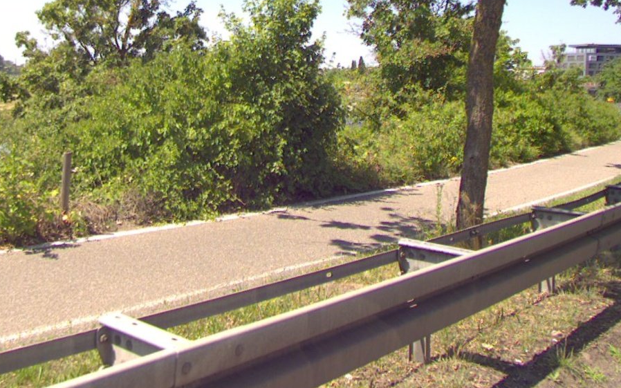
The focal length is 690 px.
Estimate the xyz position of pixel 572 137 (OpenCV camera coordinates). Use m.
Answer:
(7.02, -1.57, 20.63)

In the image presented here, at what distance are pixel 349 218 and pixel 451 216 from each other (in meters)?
1.59

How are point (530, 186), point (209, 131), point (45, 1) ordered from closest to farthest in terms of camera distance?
point (209, 131), point (530, 186), point (45, 1)

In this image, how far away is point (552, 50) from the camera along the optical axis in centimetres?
4434

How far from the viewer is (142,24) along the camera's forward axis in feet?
52.9

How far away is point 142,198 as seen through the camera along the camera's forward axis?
7142mm

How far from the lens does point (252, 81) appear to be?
862cm

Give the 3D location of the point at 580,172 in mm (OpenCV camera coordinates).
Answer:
(5185, -471, 14918)

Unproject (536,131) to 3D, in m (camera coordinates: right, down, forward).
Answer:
(5.37, -1.54, 18.08)

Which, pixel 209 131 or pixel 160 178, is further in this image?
pixel 209 131

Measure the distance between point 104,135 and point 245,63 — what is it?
6.41ft

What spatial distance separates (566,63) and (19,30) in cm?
3610

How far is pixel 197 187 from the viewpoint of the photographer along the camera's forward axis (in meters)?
7.96

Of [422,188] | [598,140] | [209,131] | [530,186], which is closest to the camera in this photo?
[209,131]

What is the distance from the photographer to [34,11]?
1393 centimetres

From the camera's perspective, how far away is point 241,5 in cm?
902

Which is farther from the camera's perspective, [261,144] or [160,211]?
[261,144]

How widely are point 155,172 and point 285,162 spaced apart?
1.79 metres

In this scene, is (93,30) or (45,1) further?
(93,30)

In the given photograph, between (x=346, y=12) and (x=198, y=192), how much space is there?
12982 millimetres

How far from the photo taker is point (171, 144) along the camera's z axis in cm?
763

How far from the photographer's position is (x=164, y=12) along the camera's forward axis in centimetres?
1609

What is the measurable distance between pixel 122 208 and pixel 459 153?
313 inches
